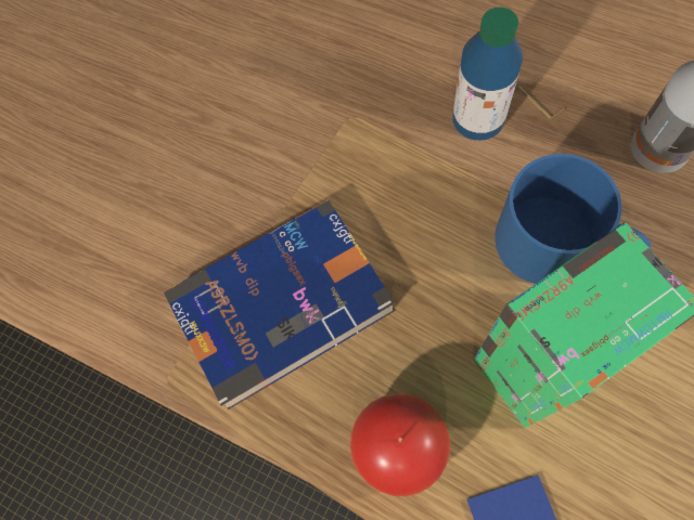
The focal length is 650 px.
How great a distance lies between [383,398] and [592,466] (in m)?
0.188

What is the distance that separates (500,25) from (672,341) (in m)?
0.314

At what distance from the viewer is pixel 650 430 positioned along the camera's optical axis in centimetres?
55.3

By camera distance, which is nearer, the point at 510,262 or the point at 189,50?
the point at 510,262

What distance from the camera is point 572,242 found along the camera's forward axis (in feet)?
2.002

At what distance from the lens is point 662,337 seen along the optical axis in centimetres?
39.8

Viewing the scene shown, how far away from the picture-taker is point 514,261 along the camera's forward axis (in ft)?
1.923

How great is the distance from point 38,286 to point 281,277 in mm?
245

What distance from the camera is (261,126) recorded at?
26.83 inches

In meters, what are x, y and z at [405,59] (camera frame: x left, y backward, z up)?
(-0.062, -0.698, 0.215)

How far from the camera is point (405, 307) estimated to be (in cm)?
60.4

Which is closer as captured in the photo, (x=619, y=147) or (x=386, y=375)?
(x=386, y=375)

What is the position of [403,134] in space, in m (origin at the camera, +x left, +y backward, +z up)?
(-0.058, -0.667, 0.128)

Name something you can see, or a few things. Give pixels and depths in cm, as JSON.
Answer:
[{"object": "box", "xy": [582, 325], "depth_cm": 40.4}, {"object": "book", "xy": [278, 303], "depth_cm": 58.6}, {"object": "mug", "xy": [555, 215], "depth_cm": 62.1}, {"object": "bottle", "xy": [691, 107], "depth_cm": 53.9}]

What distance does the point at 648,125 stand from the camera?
599 millimetres

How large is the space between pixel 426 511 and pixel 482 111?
0.360m

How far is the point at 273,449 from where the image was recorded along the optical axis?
1.865ft
